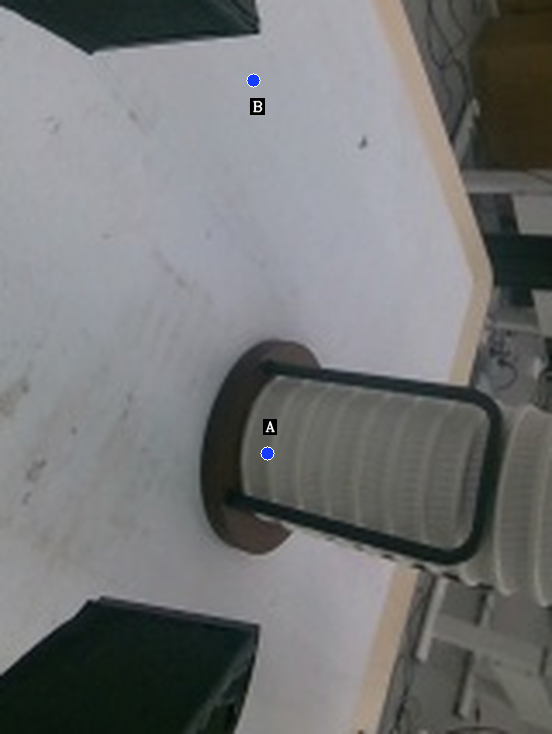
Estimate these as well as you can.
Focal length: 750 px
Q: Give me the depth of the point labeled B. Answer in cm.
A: Around 34.9 cm.
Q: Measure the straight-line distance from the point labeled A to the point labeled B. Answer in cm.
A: Around 17.7 cm.
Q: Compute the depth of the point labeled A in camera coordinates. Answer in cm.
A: Around 35.3 cm.
